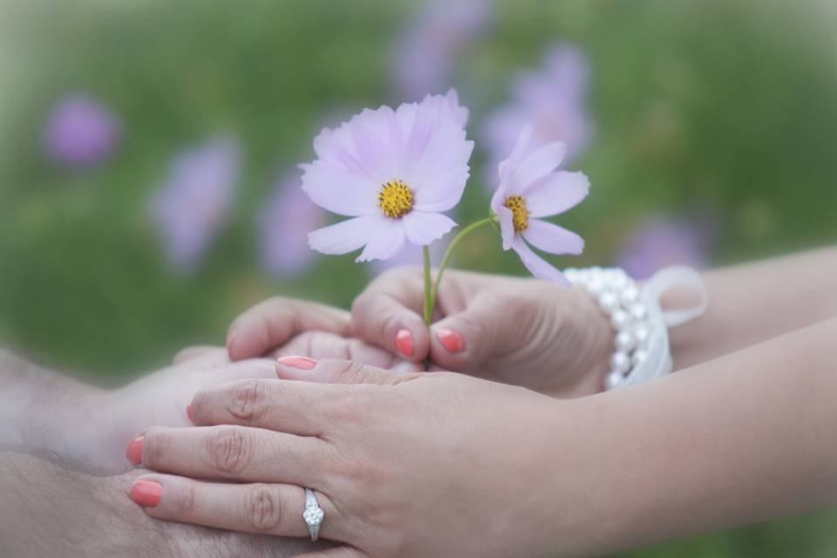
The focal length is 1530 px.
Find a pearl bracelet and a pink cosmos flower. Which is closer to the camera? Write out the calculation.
Pearl bracelet: pixel (639, 317), depth: about 69.9 cm
Pink cosmos flower: pixel (390, 177), depth: about 54.9 cm
Depths: 54.9 < 69.9
Closer: pink cosmos flower
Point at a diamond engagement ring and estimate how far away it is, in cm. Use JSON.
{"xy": [313, 514], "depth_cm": 54.8}
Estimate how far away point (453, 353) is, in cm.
62.9
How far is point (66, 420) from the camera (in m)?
0.670
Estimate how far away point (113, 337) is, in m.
0.938
